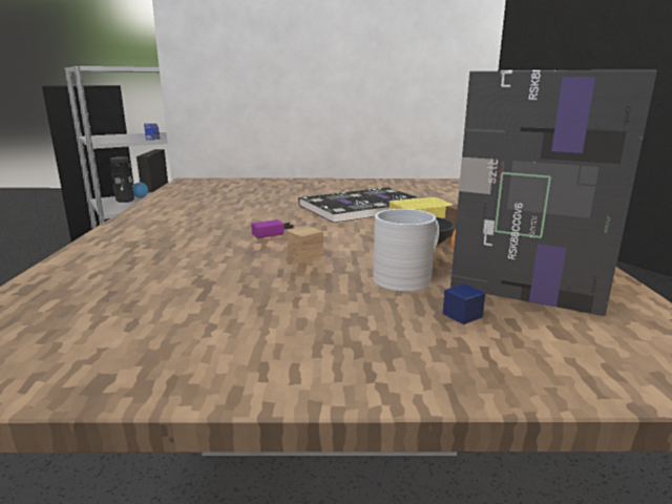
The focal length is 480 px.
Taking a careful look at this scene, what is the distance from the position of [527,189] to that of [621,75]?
128mm

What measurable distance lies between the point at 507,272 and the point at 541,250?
4.3 cm

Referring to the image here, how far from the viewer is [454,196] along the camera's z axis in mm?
1015

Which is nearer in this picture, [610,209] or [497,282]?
[610,209]

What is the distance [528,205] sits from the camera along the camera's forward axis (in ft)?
1.644

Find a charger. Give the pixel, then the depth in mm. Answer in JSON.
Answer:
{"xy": [269, 228], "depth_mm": 743}

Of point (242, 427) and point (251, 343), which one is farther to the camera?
point (251, 343)

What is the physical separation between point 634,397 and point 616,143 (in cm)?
22.8

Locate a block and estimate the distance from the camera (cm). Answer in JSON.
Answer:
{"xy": [305, 243], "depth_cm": 64.1}

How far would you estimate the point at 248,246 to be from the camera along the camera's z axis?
708mm

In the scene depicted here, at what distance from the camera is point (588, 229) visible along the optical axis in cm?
48.2

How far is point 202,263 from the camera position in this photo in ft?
2.107

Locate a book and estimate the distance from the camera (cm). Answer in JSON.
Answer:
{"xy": [352, 204], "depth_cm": 88.8}

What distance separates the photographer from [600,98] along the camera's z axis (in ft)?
1.459

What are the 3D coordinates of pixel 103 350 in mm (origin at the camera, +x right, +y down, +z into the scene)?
(-208, 88, 434)

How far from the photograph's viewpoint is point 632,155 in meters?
0.446

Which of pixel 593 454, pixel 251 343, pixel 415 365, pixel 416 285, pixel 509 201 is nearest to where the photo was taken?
pixel 415 365

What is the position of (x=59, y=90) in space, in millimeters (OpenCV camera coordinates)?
(-1027, -598, 1797)

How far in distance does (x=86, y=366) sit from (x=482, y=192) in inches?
16.37

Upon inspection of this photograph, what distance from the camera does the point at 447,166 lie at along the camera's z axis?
3.930ft

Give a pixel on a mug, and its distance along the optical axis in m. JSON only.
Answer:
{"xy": [404, 249], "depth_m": 0.542}
